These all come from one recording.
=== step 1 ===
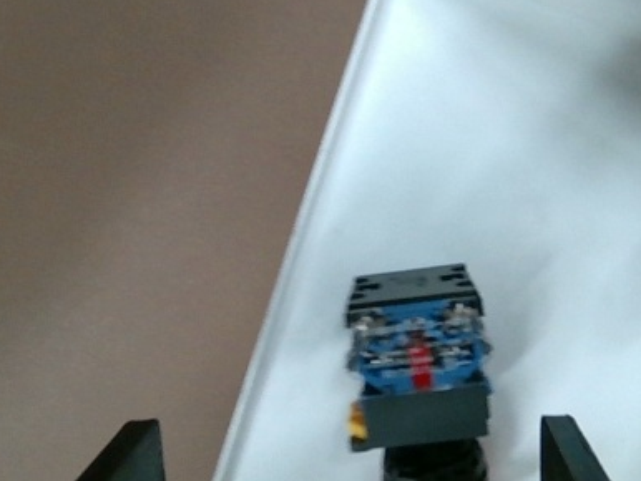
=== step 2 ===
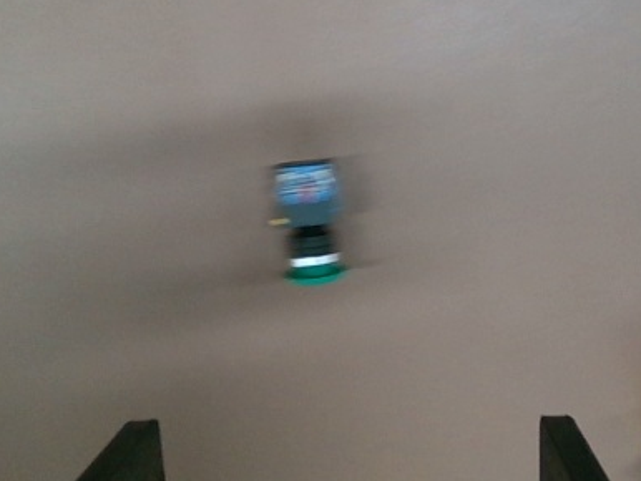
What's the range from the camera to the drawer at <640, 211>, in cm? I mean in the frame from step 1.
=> The drawer at <640, 211> sits 20.8 centimetres from the camera.
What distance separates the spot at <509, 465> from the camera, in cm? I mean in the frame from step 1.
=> The spot at <509, 465> has a depth from the camera of 23.5 centimetres.
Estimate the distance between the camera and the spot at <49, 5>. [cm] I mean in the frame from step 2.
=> Judging by eye, the spot at <49, 5> is 41.7 centimetres from the camera.
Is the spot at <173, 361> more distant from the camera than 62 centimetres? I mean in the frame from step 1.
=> nope
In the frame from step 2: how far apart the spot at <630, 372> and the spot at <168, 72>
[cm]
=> distance from the spot at <630, 372> to the spot at <168, 72> is roughly 38.0 centimetres
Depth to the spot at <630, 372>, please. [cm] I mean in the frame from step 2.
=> The depth of the spot at <630, 372> is 44.5 centimetres.
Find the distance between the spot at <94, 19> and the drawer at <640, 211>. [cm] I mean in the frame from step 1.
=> In the real scene, the spot at <94, 19> and the drawer at <640, 211> are separated by 27.3 centimetres, point to point.
